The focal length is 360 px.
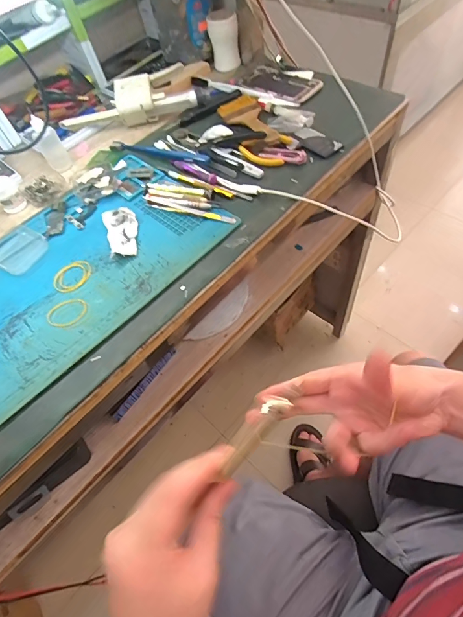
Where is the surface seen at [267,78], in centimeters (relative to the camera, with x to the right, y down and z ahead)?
(6.4, -41.3, 64.6)

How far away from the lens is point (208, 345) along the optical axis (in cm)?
54.4

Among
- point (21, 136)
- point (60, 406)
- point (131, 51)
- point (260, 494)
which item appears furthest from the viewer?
point (131, 51)

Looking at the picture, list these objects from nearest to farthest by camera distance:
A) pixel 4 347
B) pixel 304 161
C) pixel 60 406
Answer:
pixel 60 406 → pixel 4 347 → pixel 304 161

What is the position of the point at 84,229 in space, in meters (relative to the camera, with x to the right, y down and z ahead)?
(-0.200, -0.107, 0.492)

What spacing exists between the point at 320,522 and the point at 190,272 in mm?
428

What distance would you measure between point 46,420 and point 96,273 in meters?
0.18

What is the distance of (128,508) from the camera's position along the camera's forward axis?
1036 mm

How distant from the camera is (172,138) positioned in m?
0.57

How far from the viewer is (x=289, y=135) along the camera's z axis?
54.5 cm

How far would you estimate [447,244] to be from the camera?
148.9 centimetres

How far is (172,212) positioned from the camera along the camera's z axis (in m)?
0.48

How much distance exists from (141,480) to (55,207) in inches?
33.18

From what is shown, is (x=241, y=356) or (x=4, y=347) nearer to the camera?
(x=4, y=347)

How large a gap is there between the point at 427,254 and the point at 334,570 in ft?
4.73

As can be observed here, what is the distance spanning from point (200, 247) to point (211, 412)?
2.534 feet

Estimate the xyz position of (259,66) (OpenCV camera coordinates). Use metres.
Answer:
(0.052, -0.444, 0.662)

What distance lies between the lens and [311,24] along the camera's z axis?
112.8 cm

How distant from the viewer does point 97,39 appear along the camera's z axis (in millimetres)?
814

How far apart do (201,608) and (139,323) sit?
0.853 ft

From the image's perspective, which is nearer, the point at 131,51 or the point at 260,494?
the point at 260,494

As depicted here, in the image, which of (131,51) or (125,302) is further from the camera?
(131,51)

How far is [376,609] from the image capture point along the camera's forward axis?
382mm
